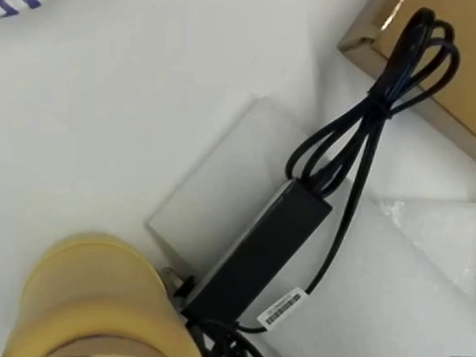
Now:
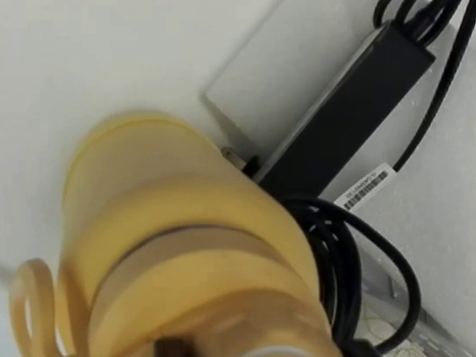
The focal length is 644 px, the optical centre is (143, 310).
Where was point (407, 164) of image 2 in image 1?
[317, 288]
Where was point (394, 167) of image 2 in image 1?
[306, 290]
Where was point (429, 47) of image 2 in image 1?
[328, 199]
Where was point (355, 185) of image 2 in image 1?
[274, 304]
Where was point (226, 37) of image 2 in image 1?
[165, 180]
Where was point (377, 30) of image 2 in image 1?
[288, 181]
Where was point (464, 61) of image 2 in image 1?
[359, 207]
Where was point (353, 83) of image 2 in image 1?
[267, 225]
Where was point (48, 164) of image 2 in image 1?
[10, 278]
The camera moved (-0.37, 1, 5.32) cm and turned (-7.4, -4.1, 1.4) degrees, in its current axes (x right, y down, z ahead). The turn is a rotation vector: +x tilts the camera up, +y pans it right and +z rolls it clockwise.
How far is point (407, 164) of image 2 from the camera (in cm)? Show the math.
Match in image 1: (317, 288)
Lens distortion: small
Corrected for the turn = (317, 288) rotated by (7.4, 4.1, -1.4) degrees = (369, 197)
Shift in x = 369 − 407 = -38 px
Pixels from centre = 369 − 143 = 226 px
Depth = (focal length × move right − pixels from centre × move ahead) ÷ shift = (644 × (-0.37) − 226 × 5.32) ÷ (-38) = (-238.28 − 1202.32) ÷ (-38) = -1440.6 ÷ (-38) = 37.9 cm
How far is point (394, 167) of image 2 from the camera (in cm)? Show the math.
Match in image 1: (306, 290)
Lens distortion: small
Corrected for the turn = (306, 290) rotated by (7.4, 4.1, -1.4) degrees = (357, 200)
Shift in x = 357 − 394 = -37 px
Pixels from centre = 357 − 143 = 214 px
Depth = (focal length × move right − pixels from centre × move ahead) ÷ shift = (644 × (-0.37) − 214 × 5.32) ÷ (-37) = (-238.28 − 1138.48) ÷ (-37) = -1376.76 ÷ (-37) = 37.2 cm
